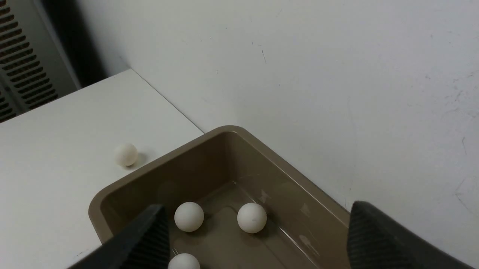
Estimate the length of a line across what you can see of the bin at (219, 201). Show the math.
Real size ≈ 28.1 cm
Opposite edges: (94, 197), (330, 197)
Size in pixels = 330 − 94 = 236 px
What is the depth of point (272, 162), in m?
0.43
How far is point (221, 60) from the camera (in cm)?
46.9
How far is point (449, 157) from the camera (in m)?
0.26
